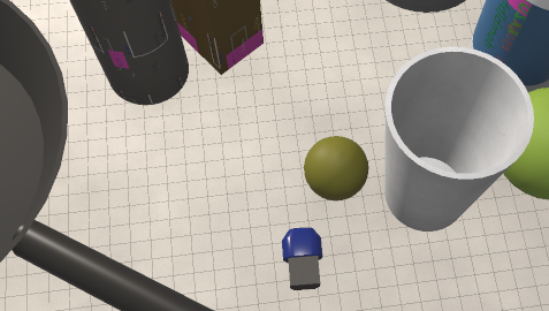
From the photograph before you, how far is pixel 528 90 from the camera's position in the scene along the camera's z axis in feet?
1.45

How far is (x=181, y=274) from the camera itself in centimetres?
43.6

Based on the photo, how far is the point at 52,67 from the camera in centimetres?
45.0

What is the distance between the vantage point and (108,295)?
0.38 m

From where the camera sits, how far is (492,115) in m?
0.39

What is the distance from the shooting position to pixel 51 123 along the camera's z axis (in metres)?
0.46

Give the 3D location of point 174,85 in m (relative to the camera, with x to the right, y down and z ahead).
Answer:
(-0.064, -0.045, 0.475)

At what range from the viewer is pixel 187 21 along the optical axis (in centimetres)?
47.5

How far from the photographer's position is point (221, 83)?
0.49m

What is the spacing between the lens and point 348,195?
0.43 meters

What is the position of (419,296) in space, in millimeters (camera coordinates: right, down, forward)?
(87, 85, 424)
